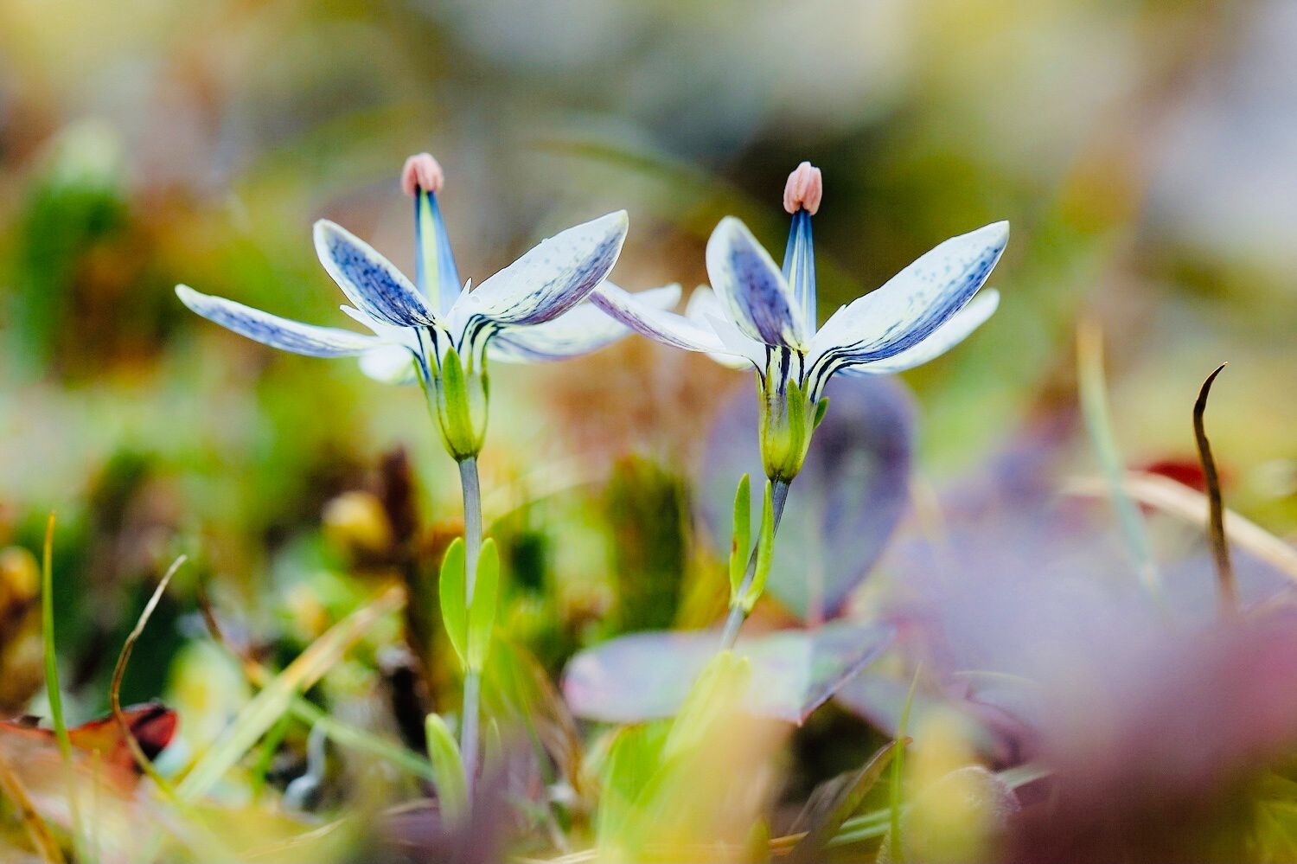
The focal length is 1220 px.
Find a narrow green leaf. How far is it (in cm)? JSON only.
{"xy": [54, 679], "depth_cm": 5.0}
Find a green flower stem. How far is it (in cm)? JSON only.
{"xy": [469, 579], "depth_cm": 5.1}
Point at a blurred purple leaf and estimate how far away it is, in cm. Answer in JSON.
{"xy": [685, 656], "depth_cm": 6.3}
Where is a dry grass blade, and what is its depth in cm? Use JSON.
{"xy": [1214, 503], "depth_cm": 5.4}
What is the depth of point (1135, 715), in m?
0.04
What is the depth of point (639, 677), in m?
0.06
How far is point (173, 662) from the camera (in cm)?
6.8
